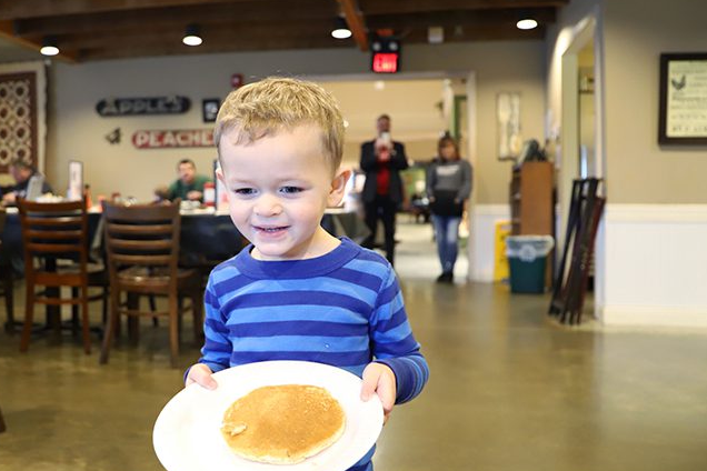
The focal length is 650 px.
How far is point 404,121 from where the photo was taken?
17.6m

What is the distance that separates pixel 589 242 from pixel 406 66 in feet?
11.4

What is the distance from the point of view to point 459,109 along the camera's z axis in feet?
35.8

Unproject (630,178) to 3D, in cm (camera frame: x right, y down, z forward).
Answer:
(193, -40, 467)

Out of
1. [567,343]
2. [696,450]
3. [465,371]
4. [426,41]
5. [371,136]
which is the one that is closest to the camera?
[696,450]

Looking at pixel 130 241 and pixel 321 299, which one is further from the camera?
pixel 130 241

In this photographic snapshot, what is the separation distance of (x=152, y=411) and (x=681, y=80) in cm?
405

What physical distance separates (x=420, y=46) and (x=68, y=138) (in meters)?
4.44

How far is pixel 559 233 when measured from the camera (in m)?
6.36

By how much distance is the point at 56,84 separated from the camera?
7776 millimetres

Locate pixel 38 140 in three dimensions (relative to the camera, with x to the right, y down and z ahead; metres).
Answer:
(-3.90, -1.18, 7.71)

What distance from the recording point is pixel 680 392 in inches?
119

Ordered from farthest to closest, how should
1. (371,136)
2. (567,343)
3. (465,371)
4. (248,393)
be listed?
(371,136) > (567,343) > (465,371) > (248,393)

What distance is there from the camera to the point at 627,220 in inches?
184

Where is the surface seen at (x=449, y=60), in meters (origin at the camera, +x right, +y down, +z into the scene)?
(1.08, -1.97, 7.31)

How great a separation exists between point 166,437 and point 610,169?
447cm

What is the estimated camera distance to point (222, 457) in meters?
0.77

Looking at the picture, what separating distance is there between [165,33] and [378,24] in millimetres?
2291

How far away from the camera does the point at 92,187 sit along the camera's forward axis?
7.85m

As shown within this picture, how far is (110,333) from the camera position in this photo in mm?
3432

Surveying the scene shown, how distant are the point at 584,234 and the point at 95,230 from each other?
3319 millimetres

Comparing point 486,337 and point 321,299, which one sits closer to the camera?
point 321,299

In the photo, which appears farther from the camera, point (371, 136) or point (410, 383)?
point (371, 136)
